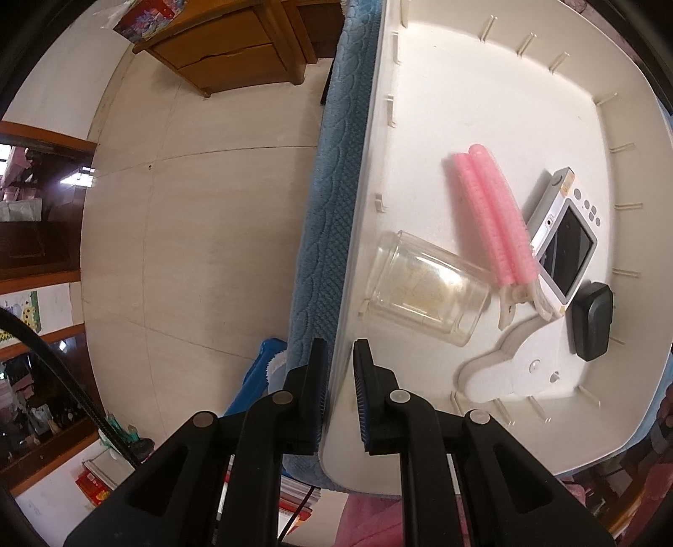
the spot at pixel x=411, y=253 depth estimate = 15.5 centimetres.
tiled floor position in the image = x=202, y=210
